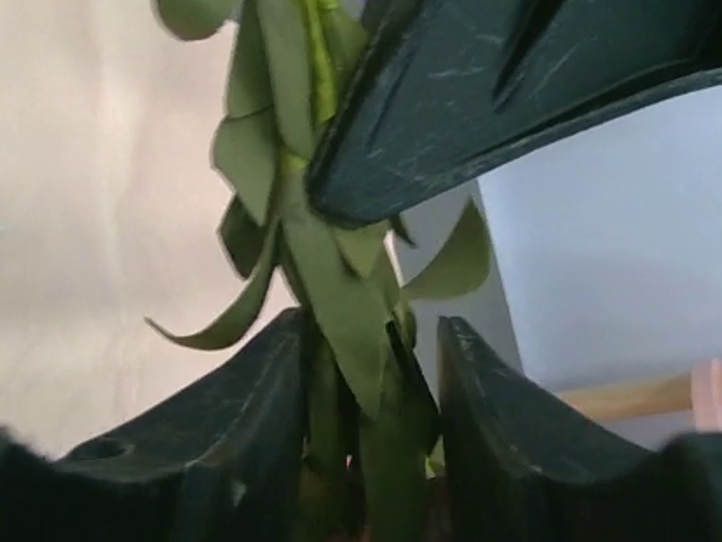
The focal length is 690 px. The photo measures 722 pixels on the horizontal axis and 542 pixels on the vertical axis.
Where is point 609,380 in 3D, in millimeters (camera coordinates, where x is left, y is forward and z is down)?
(-257, 701, 114)

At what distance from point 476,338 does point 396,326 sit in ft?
0.06

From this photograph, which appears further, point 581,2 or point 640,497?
point 581,2

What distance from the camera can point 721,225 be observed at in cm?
64.2

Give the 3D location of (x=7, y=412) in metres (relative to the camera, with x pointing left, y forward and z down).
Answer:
(0.130, 0.255, 0.052)

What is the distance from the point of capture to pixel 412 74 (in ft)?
0.38

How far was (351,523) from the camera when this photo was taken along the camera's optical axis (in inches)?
5.33

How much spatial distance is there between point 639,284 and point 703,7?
0.60m

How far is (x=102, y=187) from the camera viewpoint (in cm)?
31.3

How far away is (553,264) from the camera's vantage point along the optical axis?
28.63 inches

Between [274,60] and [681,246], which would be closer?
[274,60]

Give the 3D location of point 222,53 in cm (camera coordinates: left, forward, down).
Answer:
(8.4, 41.2, -13.2)

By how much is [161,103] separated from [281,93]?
26.2 cm

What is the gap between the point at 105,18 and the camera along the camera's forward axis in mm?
340

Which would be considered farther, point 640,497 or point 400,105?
point 400,105

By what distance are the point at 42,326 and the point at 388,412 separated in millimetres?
194

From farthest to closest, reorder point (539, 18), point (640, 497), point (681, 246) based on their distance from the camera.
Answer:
1. point (681, 246)
2. point (539, 18)
3. point (640, 497)

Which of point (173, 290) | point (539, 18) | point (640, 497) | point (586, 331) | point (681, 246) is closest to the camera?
point (640, 497)

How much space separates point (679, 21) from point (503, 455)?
0.09 meters

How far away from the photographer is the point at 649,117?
0.67 m

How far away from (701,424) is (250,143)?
16.68 inches

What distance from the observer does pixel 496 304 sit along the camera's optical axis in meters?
0.69

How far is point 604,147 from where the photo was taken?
0.70 metres
